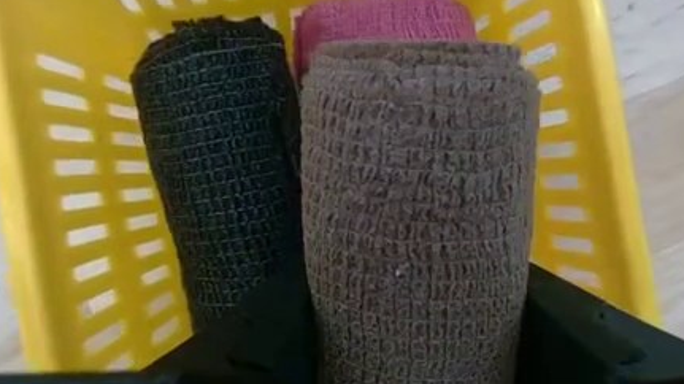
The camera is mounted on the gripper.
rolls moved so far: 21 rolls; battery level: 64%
In terms of distance from the camera, does the spot at pixel (151,53) exceed the brown oblong roll near (421,227)?
Yes.
How far are the spot at pixel (561,319) and the pink roll near (373,13) from each other?
6.2 cm.
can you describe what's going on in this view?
a yellow plastic basket with slotted sides sits on a pale surface. there are three rolls of crinkly, textured wrap in view: a dark one, a pink one and a brownish one closest to the camera. dark gripper fingers show at the bottom, on either side of the brownish roll.
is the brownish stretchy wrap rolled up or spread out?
it's rolled up.
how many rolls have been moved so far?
21 rolls
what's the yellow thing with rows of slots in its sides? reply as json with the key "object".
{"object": "basket"}
Distance between the black roll near (215,138) and the brown oblong roll near (421,227) please
5.3 cm.
Tell me if the black roll near (215,138) is nearer to the camera than 4.8 cm.
No.
